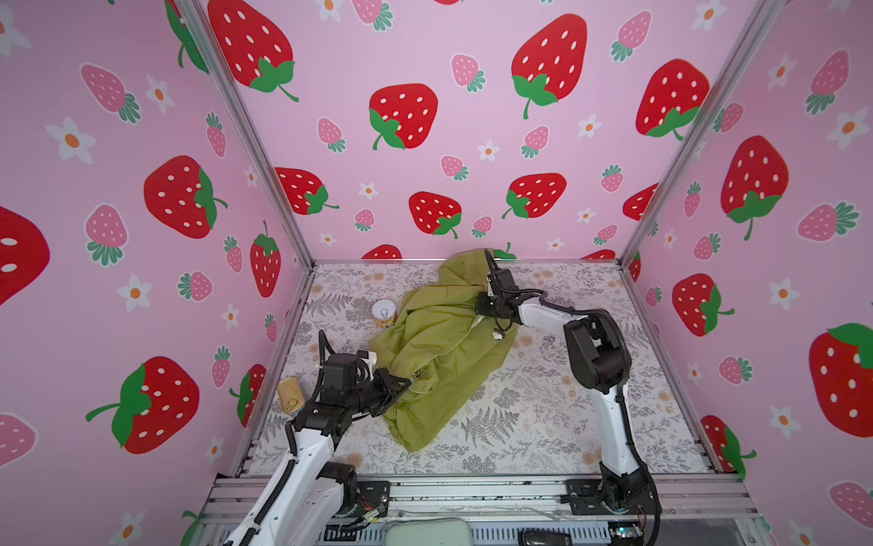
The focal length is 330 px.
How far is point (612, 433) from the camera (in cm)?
62.6
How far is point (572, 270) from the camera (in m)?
1.22
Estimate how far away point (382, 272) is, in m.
1.22
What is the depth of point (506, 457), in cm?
81.9
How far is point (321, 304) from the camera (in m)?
1.12
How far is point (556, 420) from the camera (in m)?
0.87
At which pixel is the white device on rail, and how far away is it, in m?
(454, 527), 0.694 m
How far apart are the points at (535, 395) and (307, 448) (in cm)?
60.4
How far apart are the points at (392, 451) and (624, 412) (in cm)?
54.3
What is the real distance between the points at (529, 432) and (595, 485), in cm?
17.9
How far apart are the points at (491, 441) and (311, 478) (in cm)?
46.4
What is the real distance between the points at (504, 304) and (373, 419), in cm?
46.0
